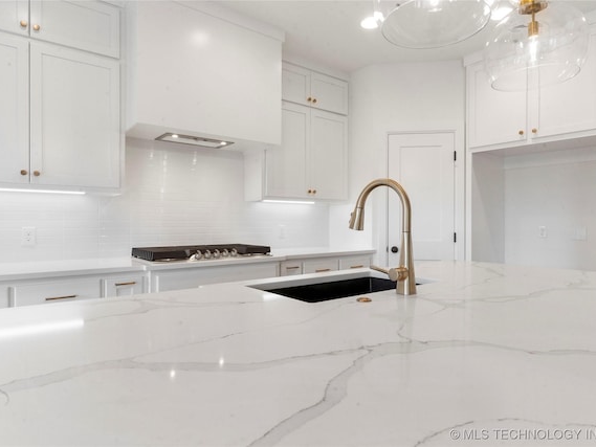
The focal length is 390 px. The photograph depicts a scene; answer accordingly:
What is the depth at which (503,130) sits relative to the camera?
3.14m

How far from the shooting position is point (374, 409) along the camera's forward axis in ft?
1.50

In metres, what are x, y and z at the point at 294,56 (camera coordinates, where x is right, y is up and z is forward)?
(-0.03, 1.45, 3.40)

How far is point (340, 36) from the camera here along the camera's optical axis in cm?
310

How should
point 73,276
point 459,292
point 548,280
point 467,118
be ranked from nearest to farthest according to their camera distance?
point 459,292 → point 548,280 → point 73,276 → point 467,118

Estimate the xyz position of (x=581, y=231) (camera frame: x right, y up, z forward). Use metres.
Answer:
(2.34, -0.07, 3.21)

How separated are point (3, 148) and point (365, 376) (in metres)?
2.34

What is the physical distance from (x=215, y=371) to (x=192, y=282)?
1970mm

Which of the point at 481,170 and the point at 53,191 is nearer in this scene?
the point at 53,191

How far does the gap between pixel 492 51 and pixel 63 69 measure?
2.25m

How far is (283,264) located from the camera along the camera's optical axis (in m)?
2.93

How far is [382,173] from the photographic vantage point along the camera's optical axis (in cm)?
353

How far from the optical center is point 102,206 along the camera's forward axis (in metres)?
2.68

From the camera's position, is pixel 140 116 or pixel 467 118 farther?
pixel 467 118

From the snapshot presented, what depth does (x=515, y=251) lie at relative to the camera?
3643mm

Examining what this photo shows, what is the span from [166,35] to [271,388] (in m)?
2.53

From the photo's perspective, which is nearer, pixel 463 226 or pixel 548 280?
pixel 548 280

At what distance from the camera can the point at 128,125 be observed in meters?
2.49

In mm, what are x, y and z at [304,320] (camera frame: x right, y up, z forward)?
(14, -213, 863)

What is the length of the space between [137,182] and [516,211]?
3304 mm

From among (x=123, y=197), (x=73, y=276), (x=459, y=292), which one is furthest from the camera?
(x=123, y=197)

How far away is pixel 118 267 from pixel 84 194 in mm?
682

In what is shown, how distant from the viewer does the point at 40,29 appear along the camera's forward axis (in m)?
2.22
